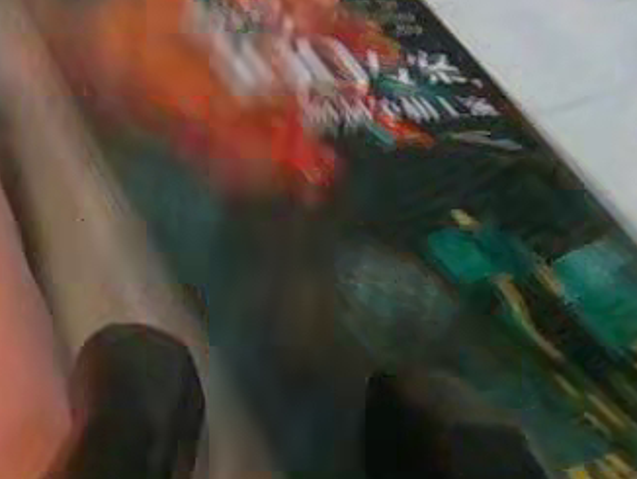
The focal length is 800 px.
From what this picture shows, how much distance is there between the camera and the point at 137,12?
176mm

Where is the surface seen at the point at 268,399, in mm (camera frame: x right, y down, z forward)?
(-7, 24, 117)

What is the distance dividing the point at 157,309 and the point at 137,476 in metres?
0.06

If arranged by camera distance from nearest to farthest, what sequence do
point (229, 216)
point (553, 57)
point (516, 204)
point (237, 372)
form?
point (237, 372)
point (229, 216)
point (516, 204)
point (553, 57)

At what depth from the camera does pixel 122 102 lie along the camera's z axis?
6.12 inches

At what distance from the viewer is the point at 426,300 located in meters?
0.14

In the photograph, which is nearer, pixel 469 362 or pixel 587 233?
pixel 469 362

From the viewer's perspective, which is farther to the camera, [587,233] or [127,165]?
[587,233]

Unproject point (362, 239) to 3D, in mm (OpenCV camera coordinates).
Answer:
(8, 0, 147)

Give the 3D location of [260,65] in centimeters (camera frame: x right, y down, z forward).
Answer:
(-1.3, -3.7, 17.4)

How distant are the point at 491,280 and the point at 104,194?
7.1 cm

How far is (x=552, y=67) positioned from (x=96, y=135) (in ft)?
0.59

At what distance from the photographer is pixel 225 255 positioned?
0.13 m

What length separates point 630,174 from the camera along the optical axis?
0.25 m

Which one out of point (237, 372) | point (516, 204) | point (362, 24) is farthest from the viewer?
point (362, 24)

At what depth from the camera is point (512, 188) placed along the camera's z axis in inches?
6.82

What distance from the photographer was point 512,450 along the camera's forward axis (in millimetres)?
76

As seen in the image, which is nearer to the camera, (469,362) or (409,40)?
(469,362)

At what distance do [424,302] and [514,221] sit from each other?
0.03 meters

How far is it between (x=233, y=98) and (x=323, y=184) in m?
0.03

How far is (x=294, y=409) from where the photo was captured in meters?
0.12

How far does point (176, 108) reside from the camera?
15.8cm

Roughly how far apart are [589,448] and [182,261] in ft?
0.24
